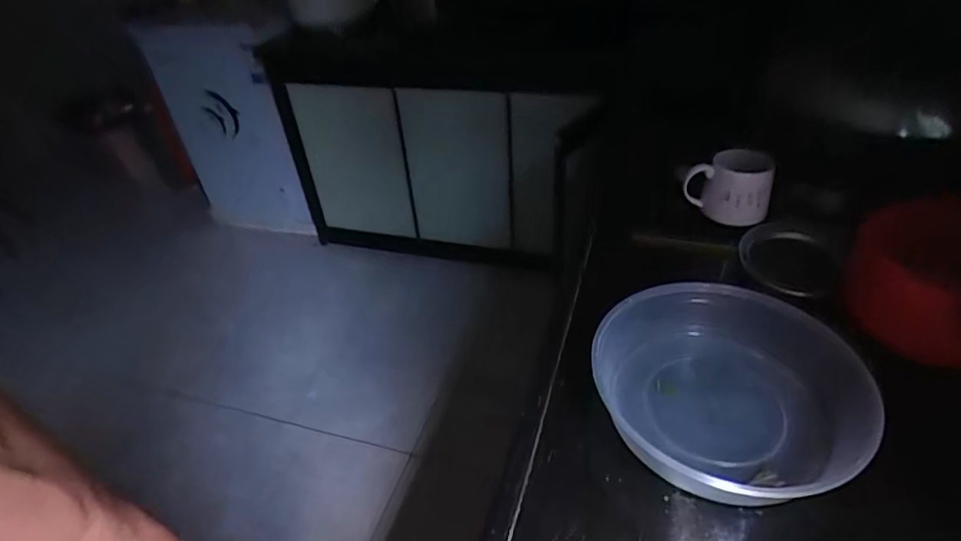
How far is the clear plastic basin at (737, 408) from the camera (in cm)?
50.5
